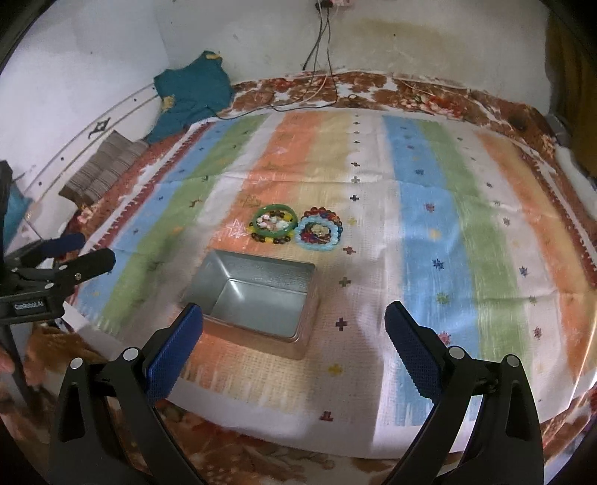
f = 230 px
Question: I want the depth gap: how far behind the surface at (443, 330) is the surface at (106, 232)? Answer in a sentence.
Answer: Behind the surface at (443, 330), at a greater camera distance, sits the surface at (106, 232), by 20.8 cm.

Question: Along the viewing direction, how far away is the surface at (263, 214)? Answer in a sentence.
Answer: From where the picture was taken, the surface at (263, 214) is about 39.9 cm away.

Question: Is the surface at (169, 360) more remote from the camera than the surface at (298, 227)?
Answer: Nope

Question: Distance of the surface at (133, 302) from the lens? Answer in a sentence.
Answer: From the look of it, the surface at (133, 302) is 30.5 cm from the camera.

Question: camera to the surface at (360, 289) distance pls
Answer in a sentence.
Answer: The distance between the lens and the surface at (360, 289) is 27.9 cm.

